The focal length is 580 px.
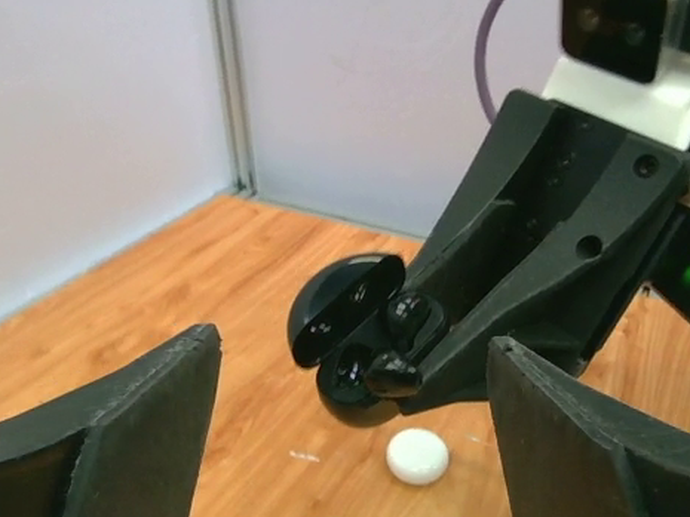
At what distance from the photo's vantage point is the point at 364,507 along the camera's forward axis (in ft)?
1.431

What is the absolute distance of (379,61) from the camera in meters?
0.799

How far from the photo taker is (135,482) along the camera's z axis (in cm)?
9.7

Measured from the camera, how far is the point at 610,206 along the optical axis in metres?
0.193

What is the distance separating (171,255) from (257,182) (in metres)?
0.288

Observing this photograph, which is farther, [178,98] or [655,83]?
[178,98]

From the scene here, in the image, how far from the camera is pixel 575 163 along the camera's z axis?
0.218m

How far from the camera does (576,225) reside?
19.5 centimetres

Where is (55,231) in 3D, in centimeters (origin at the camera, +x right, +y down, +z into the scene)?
(-36.4, -3.4, 73.0)

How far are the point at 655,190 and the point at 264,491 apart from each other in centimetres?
37.4

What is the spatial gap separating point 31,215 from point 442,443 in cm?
54.9

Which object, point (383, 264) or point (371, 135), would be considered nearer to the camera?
point (383, 264)

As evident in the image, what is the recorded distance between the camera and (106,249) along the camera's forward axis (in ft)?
2.605

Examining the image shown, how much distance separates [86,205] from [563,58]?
2.228ft

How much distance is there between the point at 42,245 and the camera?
28.25 inches

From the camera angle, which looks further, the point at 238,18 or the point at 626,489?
the point at 238,18

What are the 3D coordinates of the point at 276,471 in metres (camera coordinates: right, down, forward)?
(-0.056, 0.174, 0.468)

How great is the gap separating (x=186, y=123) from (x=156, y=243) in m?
0.197

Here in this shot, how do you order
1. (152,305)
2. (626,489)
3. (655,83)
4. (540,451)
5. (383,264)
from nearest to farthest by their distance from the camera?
(626,489), (540,451), (383,264), (655,83), (152,305)

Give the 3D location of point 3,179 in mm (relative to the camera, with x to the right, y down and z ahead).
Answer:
(-386, -89, 656)

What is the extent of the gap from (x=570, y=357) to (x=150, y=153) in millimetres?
743

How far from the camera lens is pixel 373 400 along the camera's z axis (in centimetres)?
17.1

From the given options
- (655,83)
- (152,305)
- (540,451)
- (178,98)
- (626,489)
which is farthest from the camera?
(178,98)
